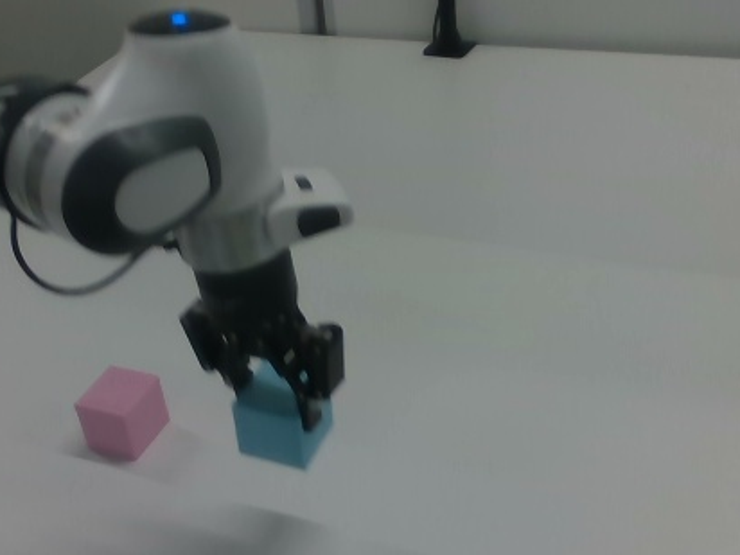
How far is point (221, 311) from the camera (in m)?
0.805
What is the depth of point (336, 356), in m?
0.831
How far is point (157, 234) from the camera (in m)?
0.699
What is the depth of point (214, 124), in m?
0.711
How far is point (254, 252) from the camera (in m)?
0.769
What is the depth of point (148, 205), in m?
0.680
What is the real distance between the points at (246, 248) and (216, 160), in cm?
7.4
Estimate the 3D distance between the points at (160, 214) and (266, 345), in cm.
18.2
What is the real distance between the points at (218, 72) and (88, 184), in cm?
11.4
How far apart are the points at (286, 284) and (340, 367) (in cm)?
8.5
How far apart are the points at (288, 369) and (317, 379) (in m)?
0.024
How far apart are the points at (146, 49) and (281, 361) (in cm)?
27.1
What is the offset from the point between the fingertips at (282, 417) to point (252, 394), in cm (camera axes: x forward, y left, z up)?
0.9, 2.6, 1.8
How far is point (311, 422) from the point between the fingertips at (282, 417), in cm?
3.9
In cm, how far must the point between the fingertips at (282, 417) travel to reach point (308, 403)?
4.8
